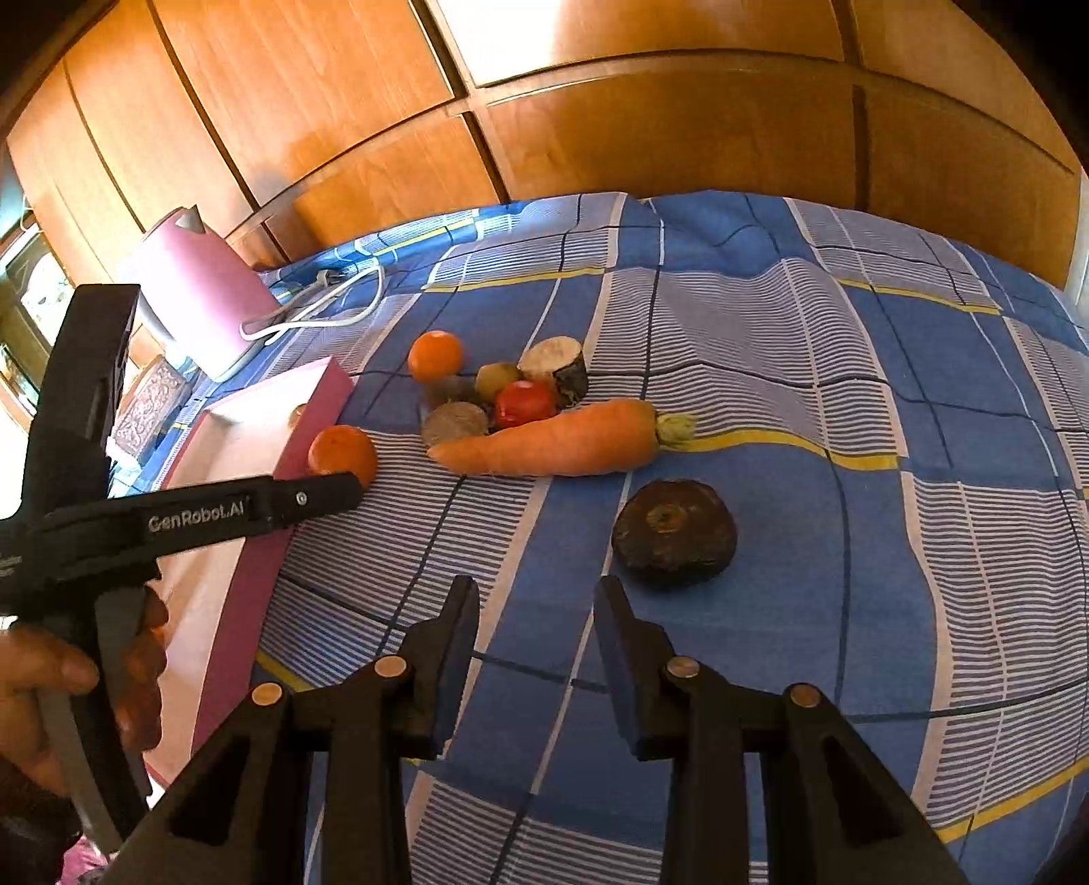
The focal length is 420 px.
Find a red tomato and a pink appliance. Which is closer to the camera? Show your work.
Red tomato: pixel (523, 401), depth ≈ 19.8 cm
Pink appliance: pixel (198, 287), depth ≈ 34.6 cm
Comparison: 19.8 < 34.6
Answer: red tomato
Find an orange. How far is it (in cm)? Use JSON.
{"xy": [342, 446], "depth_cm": 20.2}
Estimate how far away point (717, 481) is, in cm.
16.1
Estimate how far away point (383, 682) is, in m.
0.069
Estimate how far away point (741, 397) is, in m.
0.181
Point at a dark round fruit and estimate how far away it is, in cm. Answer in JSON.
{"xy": [674, 536], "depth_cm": 13.4}
